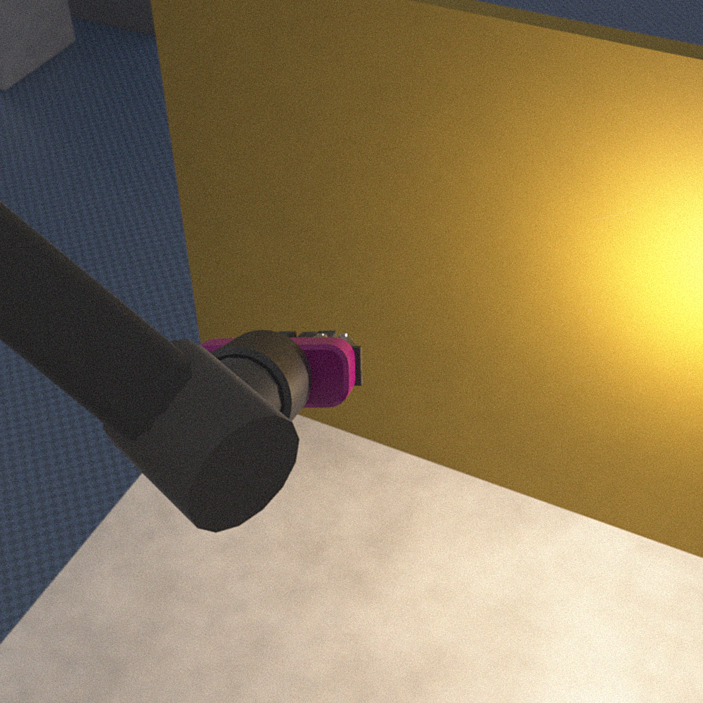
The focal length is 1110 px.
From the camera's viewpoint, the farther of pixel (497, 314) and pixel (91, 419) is pixel (91, 419).
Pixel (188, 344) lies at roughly 18.9 inches from the camera.
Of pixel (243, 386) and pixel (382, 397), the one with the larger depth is pixel (382, 397).
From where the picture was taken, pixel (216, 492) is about 17.7 inches away.
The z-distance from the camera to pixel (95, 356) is 17.6 inches.
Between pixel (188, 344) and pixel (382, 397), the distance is 25.2 inches.
